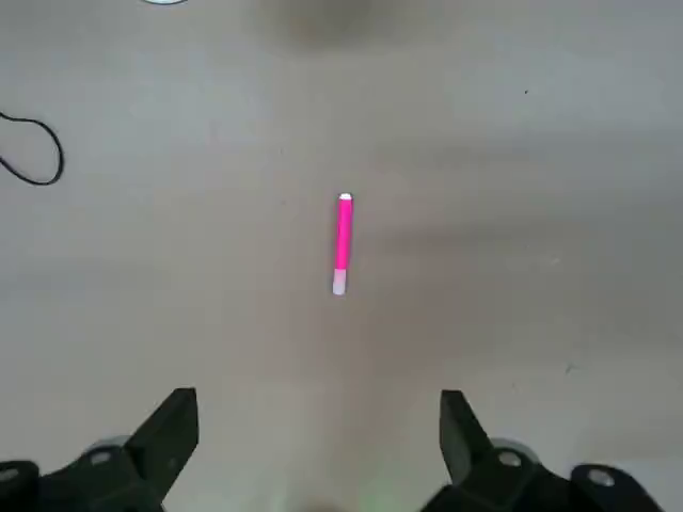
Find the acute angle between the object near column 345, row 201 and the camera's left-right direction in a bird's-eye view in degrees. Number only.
87
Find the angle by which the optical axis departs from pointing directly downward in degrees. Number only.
17
